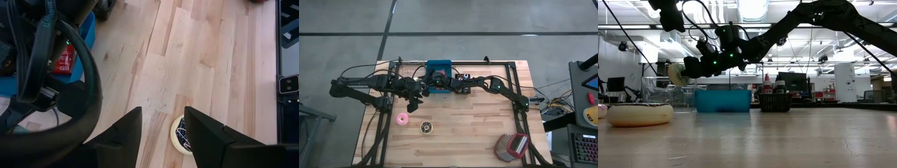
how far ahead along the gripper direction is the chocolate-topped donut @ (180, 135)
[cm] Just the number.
14.5

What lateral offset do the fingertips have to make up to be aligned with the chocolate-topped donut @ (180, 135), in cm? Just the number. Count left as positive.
-4.6

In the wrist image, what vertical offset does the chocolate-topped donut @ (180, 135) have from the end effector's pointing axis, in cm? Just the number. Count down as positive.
13.5

